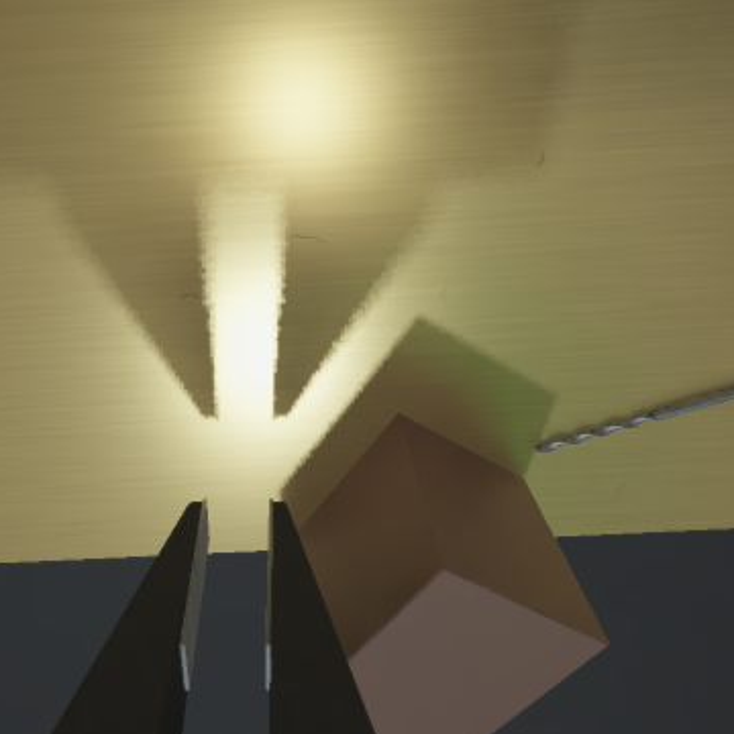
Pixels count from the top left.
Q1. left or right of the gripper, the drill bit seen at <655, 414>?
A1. Right.

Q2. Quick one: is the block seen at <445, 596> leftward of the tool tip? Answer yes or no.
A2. No.

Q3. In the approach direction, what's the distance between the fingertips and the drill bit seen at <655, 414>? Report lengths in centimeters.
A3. About 2.5 cm.

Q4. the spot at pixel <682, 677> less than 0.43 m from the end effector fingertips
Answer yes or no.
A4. Yes.

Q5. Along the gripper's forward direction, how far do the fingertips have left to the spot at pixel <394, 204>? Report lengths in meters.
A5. About 0.028 m.

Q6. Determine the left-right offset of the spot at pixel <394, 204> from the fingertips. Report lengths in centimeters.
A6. Right: 3.6 cm.

